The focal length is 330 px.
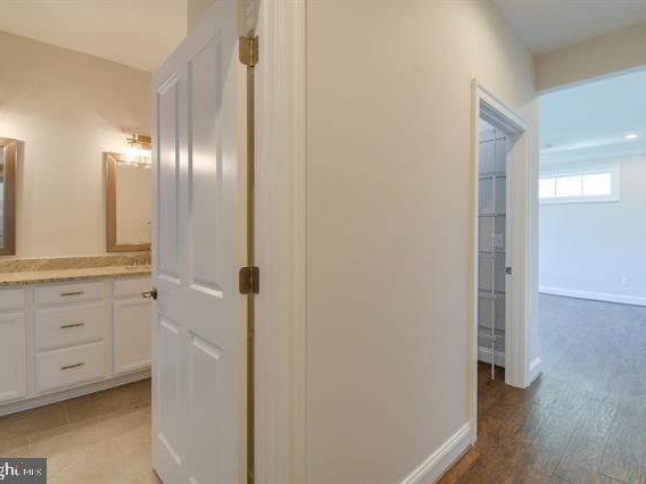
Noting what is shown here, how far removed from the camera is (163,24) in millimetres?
2405

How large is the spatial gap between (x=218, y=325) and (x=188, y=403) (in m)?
0.49

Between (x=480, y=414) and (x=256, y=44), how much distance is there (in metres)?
2.44

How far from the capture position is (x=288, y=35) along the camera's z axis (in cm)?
98

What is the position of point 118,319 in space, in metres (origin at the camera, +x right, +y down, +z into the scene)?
(-1.59, 0.61, 2.64)

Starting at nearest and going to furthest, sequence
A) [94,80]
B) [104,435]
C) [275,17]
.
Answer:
[275,17] → [104,435] → [94,80]

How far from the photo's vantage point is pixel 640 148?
5.16 meters

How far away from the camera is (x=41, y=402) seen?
2.40m

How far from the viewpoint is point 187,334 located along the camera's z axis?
55.1 inches

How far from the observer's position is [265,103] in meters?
1.00

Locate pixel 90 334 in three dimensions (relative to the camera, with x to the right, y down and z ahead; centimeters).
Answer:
(-173, 69, 253)

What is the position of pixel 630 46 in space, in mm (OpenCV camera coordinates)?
(2100, -1338, 2207)

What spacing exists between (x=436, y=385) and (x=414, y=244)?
72 centimetres

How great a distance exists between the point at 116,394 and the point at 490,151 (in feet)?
12.1

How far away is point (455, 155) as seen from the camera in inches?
67.0

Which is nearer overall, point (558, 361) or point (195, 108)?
point (195, 108)

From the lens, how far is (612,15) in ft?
6.79

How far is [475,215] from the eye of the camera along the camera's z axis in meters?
1.83

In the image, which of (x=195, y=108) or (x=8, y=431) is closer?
(x=195, y=108)

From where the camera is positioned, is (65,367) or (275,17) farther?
(65,367)

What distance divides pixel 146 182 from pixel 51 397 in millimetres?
1841

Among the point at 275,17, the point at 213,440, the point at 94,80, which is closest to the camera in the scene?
the point at 275,17

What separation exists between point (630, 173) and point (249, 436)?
6.99 meters
